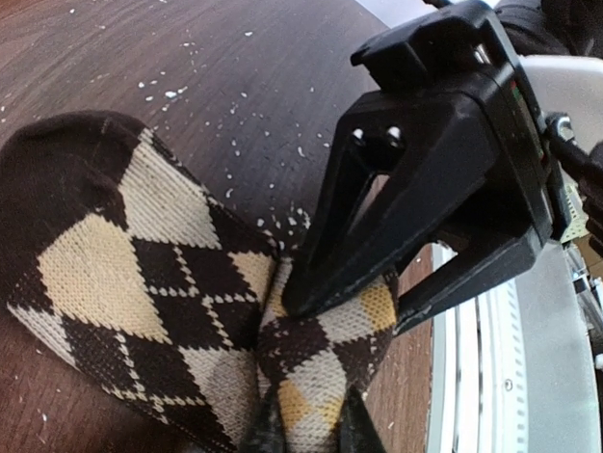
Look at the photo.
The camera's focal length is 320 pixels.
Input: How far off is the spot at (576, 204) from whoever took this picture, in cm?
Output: 45.6 centimetres.
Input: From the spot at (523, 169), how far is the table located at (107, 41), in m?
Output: 0.194 metres.
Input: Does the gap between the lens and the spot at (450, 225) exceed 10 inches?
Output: Nope.
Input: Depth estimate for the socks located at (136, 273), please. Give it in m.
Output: 0.088 metres.
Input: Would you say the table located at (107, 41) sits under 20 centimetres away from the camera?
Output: Yep.
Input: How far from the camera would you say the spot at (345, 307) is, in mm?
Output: 90 millimetres.
